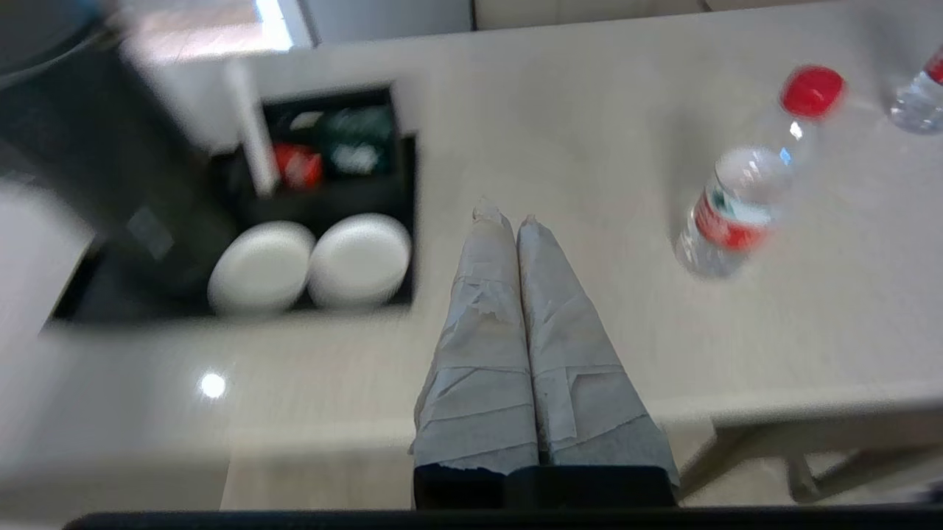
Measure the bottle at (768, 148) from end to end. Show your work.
Actual span: about 19.9 cm
Edges: (700, 275), (814, 65)
Apparent span = sqrt((814 - 700)^2 + (275 - 65)^2) = 239 px
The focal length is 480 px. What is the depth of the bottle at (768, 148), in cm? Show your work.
Depth = focal length * actual span / apparent span = 480 * 19.9 / 239 = 40.0 cm
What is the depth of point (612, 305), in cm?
45.4
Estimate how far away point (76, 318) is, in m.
0.467
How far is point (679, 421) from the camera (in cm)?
40.2
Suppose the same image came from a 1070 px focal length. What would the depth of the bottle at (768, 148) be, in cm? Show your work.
Depth = focal length * actual span / apparent span = 1070 * 19.9 / 239 = 89.1 cm
